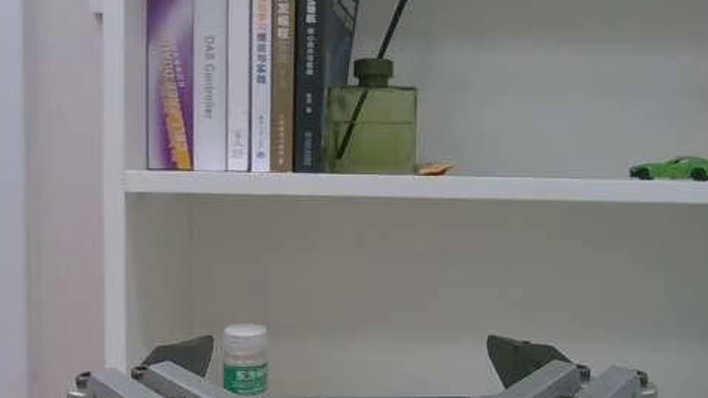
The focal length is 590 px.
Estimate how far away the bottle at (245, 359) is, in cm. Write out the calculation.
Real span ≈ 4.0 cm
Opposite edges: (222, 359), (267, 359)
Apparent span = 267 - 222 = 45 px
Depth = focal length * real span / apparent span = 590 * 4.0 / 45 = 52.4 cm
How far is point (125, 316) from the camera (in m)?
0.499
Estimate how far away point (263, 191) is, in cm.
48.5
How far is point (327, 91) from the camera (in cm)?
56.2
